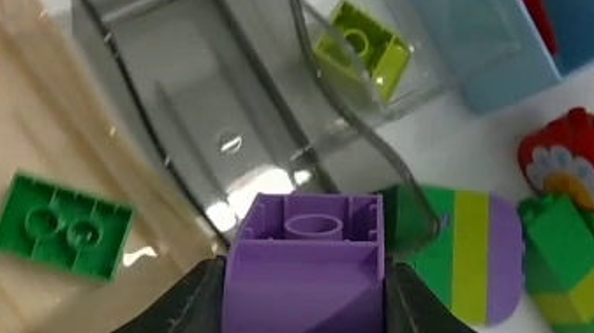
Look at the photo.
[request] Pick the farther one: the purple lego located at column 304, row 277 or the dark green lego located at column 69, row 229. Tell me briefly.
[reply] The dark green lego is further.
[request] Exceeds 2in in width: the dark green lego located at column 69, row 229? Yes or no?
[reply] No.
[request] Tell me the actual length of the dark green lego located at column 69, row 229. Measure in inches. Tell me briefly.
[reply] Maybe 1.8in.
